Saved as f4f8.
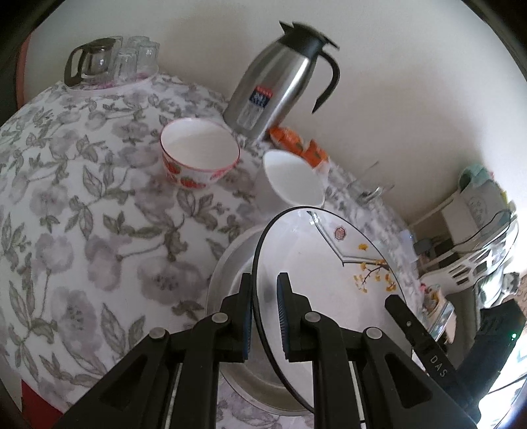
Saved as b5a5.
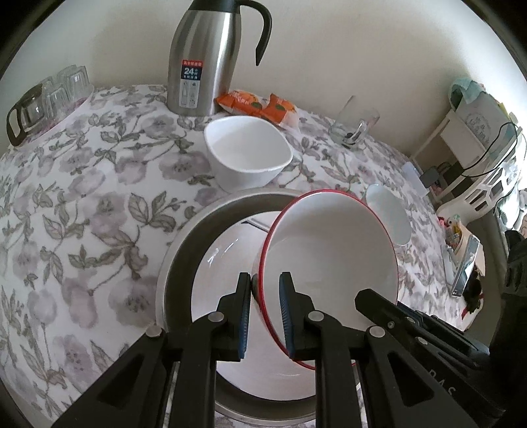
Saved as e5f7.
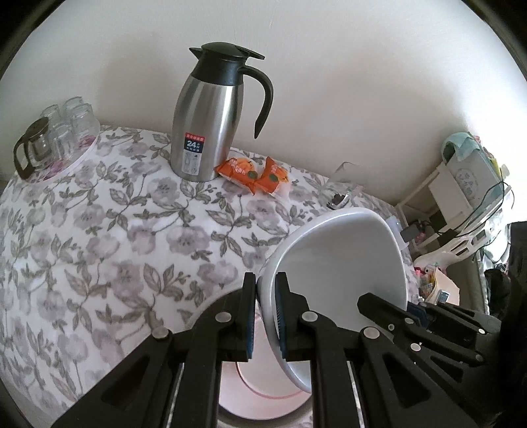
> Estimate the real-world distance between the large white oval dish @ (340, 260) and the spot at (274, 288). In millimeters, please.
76
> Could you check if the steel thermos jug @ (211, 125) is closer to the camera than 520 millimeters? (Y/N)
Y
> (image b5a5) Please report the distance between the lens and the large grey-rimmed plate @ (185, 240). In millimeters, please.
159
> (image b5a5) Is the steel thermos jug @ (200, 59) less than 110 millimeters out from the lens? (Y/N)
N
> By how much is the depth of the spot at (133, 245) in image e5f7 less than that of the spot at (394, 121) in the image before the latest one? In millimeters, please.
211
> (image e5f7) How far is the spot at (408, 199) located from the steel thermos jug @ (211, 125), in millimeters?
765
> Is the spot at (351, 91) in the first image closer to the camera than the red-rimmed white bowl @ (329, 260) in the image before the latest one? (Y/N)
N
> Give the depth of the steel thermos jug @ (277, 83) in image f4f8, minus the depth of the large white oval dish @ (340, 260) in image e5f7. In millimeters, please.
154
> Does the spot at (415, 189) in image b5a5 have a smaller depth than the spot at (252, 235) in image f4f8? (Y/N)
N
